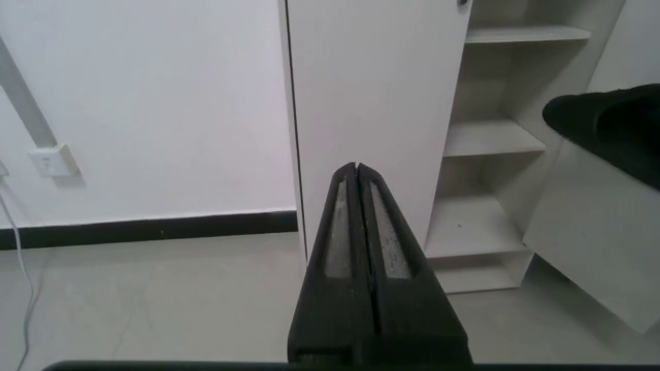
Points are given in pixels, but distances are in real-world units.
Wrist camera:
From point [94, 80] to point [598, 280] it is 37 in.
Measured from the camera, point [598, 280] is 20 in away.
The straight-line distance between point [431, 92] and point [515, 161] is 13 in.
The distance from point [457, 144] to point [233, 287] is 21 in.
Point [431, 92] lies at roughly 18 in from the camera.
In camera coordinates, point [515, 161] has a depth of 26 in.
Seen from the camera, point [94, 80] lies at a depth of 25 in.
